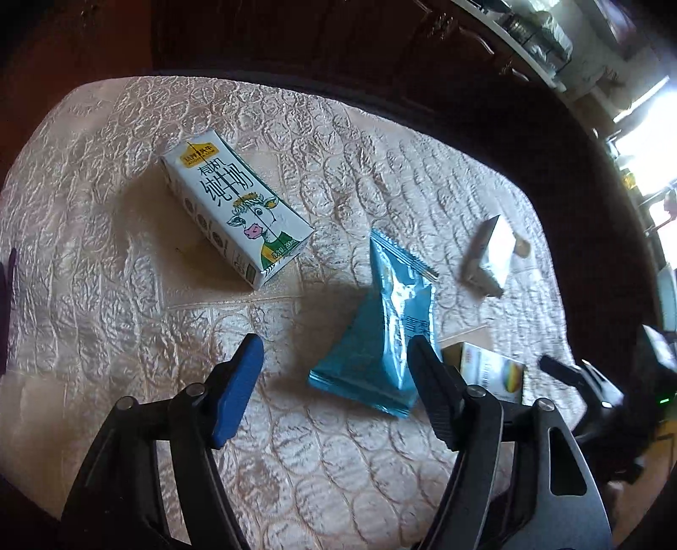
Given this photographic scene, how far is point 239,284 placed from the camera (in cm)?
17.7

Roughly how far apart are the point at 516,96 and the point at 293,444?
178.0 centimetres

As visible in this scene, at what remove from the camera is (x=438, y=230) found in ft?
0.882

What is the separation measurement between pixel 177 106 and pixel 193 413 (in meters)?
0.293

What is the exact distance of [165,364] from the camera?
141 millimetres

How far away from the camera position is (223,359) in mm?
157

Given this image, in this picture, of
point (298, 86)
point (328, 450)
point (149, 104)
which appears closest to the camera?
point (328, 450)

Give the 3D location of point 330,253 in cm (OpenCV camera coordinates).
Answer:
(-0.4, -1.9, 21.2)

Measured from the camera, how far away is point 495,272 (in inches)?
10.24

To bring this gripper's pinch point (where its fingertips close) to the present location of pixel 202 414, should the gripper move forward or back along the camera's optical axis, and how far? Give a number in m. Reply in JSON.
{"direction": "back", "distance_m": 0.066}

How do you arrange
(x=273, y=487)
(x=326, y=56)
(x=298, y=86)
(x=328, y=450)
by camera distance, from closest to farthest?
(x=273, y=487) → (x=328, y=450) → (x=326, y=56) → (x=298, y=86)

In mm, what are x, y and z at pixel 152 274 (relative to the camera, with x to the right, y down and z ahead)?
(-131, -2, 154)

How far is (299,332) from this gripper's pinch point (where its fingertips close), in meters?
0.058

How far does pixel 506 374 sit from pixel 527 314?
0.493 feet

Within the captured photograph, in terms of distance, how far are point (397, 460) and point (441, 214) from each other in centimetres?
25.8

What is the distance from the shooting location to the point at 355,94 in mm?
1094

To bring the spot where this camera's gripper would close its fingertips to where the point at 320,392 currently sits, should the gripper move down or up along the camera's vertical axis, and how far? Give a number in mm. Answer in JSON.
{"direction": "down", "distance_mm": 47}

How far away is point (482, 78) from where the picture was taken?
0.895 m

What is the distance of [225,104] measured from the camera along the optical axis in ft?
0.722

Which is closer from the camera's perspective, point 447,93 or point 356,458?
point 356,458

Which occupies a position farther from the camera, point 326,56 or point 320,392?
point 326,56

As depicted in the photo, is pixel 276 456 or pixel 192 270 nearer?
pixel 276 456

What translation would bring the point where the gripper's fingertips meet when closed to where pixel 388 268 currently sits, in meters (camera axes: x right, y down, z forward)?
(0.032, -0.040, 0.025)

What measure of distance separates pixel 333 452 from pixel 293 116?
0.321 meters

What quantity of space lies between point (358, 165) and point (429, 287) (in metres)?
0.154

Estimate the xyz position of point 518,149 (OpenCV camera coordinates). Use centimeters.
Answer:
(113.5, -78.5, 117.3)

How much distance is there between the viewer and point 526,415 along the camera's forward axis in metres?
0.060
